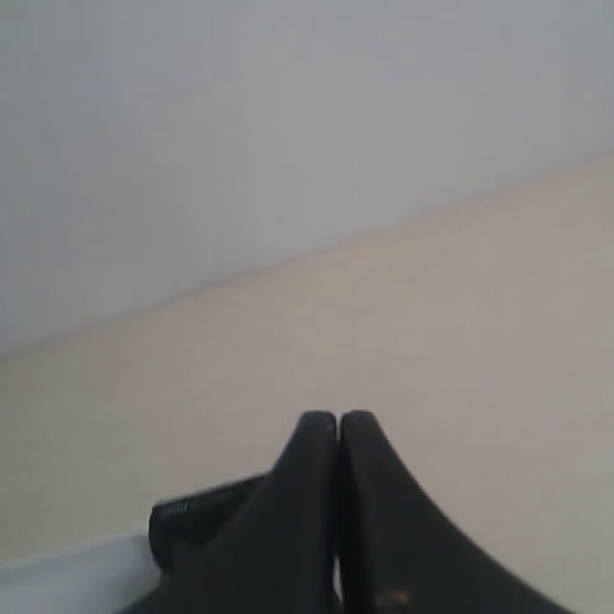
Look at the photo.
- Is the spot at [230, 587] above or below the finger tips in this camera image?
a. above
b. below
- b
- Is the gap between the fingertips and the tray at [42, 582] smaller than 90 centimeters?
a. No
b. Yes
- b
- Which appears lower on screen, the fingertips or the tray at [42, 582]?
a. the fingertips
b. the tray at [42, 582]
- b
